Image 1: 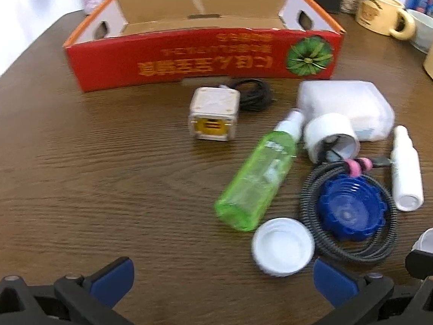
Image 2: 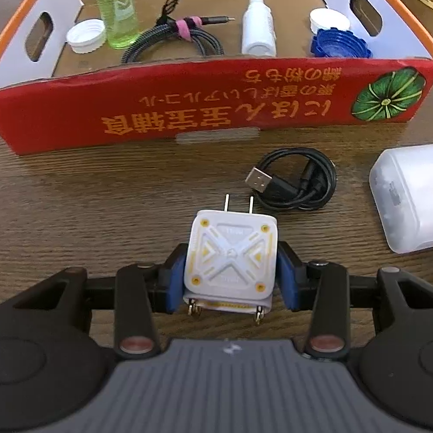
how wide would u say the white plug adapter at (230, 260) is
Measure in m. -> roughly 0.038 m
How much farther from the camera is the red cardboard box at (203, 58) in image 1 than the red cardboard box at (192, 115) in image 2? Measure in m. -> 0.089 m
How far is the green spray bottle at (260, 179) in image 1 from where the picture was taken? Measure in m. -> roughly 0.200 m
